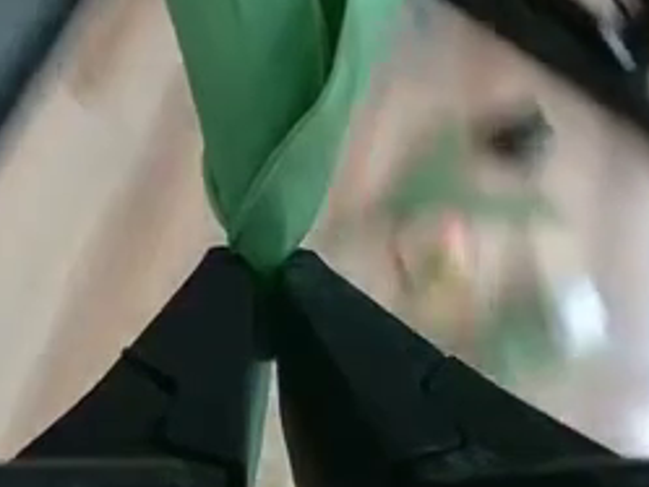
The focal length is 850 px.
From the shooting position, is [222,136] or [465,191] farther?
[465,191]

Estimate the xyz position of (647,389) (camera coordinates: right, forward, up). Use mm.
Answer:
(198, 576, -89)

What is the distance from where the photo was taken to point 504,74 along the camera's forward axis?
625 millimetres

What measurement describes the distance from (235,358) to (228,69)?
0.042 meters

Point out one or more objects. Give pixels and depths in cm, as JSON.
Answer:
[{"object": "stem", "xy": [264, 220], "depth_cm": 10.4}]

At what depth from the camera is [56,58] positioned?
0.431m

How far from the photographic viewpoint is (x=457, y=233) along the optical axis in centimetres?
53.7

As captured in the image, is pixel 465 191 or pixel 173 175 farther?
pixel 465 191

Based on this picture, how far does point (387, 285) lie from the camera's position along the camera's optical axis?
496 mm

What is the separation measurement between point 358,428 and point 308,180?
40mm

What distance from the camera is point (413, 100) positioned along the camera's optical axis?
0.565 metres

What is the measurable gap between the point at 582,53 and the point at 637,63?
0.133 feet

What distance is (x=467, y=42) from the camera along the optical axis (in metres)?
0.618

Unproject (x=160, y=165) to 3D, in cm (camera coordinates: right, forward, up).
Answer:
(-8.8, 44.3, 4.1)

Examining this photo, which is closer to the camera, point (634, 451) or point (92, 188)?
point (92, 188)

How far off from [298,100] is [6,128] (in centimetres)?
33.5

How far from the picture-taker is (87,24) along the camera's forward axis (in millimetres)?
450

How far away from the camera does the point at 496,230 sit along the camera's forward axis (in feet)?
1.832
